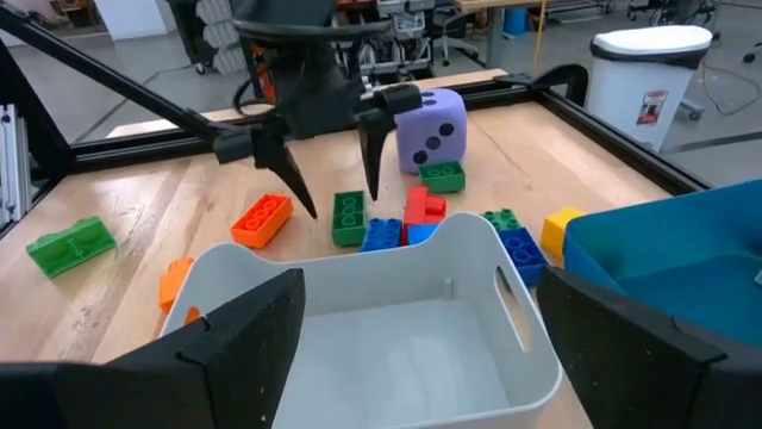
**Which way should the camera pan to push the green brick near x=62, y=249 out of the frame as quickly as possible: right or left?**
right

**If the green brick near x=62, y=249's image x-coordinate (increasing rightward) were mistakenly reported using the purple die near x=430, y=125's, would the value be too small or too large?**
too large

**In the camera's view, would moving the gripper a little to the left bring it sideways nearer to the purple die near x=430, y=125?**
no

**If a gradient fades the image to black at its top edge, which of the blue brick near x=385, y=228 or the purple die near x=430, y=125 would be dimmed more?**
the purple die

